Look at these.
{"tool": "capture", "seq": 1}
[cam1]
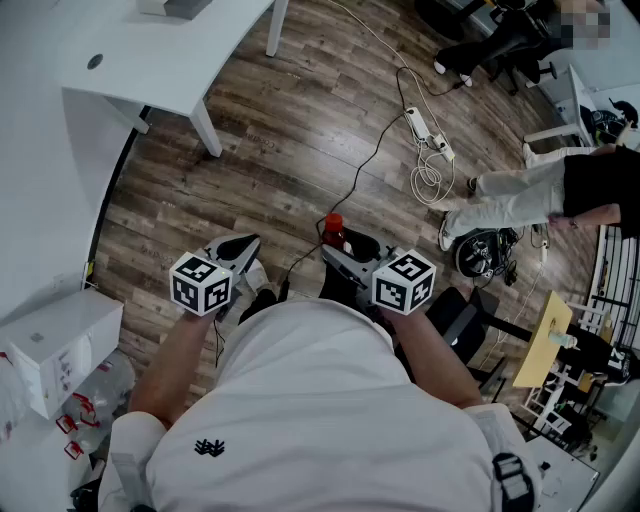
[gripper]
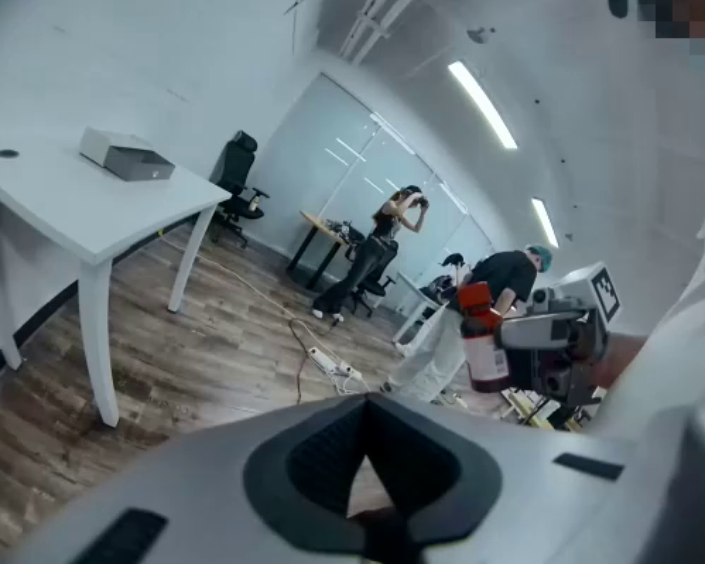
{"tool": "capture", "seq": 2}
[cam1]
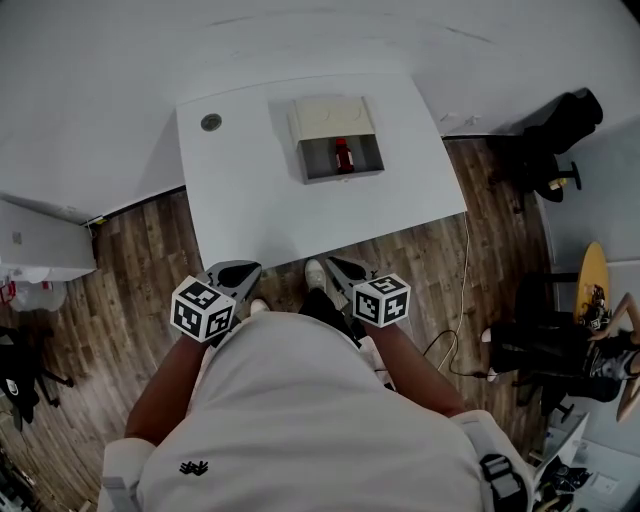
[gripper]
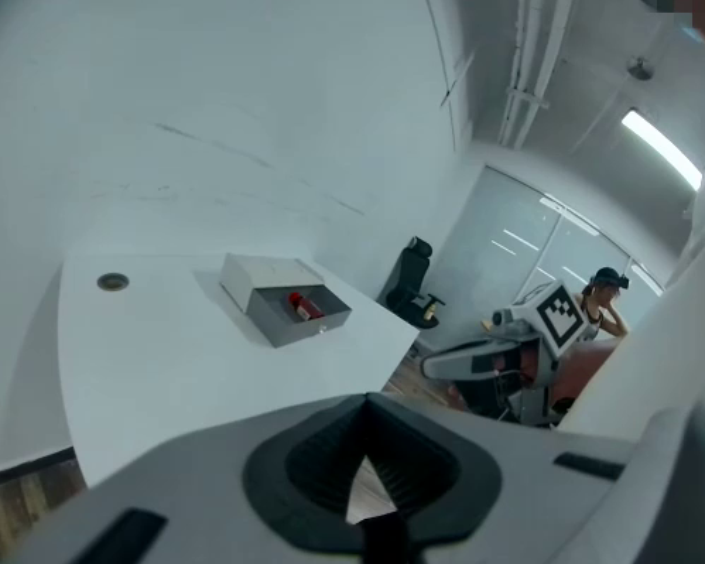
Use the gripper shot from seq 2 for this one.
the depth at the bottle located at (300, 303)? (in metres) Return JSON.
{"estimate_m": 0.50}

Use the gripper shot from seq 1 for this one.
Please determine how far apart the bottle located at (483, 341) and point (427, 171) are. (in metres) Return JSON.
{"estimate_m": 3.52}

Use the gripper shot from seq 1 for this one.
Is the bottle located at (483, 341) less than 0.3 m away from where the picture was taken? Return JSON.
{"estimate": true}

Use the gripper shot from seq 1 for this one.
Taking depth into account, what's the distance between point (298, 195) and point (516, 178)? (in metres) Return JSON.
{"estimate_m": 3.54}

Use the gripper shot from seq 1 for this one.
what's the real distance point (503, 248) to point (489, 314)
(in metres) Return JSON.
{"estimate_m": 4.99}

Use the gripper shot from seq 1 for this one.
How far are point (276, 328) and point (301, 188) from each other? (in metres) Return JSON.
{"estimate_m": 1.97}

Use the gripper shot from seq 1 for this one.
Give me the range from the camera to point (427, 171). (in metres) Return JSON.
{"estimate_m": 3.02}

